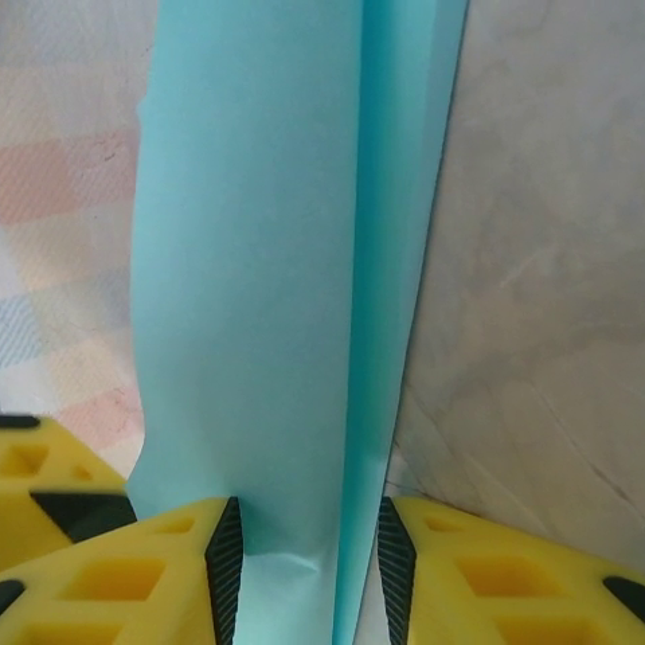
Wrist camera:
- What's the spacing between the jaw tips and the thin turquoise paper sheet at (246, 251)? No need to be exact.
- It's 49 millimeters.
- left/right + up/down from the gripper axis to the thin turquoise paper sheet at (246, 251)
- Move the gripper 10 millimeters to the left and 47 millimeters up.
